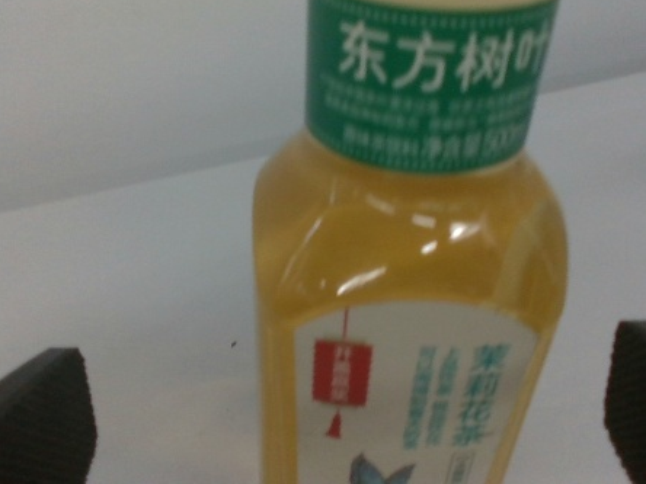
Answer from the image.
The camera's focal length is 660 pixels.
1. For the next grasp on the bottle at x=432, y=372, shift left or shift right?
The bottle at x=432, y=372 is positioned to the gripper's right.
